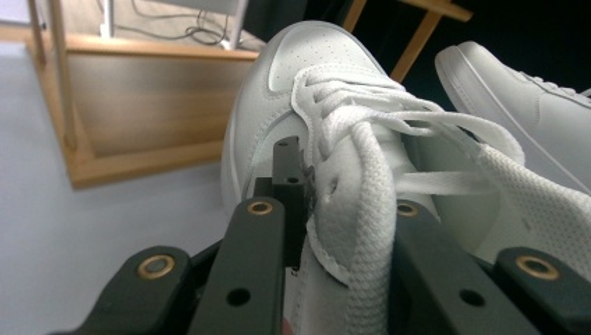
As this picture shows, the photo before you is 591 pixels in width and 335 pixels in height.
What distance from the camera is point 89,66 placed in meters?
0.334

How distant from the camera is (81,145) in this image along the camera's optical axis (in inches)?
9.74

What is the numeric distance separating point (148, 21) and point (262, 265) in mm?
2457

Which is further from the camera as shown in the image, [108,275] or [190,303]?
[108,275]

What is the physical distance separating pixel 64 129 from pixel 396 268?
268mm

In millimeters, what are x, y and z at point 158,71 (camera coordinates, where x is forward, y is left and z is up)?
(375, 171, 119)

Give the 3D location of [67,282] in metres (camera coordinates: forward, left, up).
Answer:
(0.179, 0.136, -0.069)

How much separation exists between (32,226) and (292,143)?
19.9 centimetres

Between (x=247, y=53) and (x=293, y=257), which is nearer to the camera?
(x=293, y=257)

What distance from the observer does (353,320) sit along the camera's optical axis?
6.9cm

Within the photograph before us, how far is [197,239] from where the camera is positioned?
0.231 meters

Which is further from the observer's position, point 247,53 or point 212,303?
point 247,53

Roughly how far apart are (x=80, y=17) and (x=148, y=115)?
2.009 metres

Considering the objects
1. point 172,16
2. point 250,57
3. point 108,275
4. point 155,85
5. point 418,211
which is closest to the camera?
point 418,211

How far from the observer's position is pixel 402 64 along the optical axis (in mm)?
481

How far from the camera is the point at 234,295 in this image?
0.053m

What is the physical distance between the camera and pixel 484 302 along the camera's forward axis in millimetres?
50

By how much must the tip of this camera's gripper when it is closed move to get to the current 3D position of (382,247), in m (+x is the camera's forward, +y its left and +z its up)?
(-0.038, -0.015, -0.023)

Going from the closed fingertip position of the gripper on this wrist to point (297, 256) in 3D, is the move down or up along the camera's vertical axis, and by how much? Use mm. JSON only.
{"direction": "down", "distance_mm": 30}

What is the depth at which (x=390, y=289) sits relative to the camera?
0.069 meters

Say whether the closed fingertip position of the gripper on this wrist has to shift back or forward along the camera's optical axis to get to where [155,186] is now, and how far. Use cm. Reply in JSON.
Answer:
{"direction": "forward", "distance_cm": 14.6}

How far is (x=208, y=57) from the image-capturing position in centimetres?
45.3

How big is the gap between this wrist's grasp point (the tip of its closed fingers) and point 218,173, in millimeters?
198

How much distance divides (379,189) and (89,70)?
1.215 ft

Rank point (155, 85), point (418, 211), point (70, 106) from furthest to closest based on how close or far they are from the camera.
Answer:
point (155, 85)
point (70, 106)
point (418, 211)

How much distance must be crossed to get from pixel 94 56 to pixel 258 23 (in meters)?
2.076

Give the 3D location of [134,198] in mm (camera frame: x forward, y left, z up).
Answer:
(237, 127, -24)
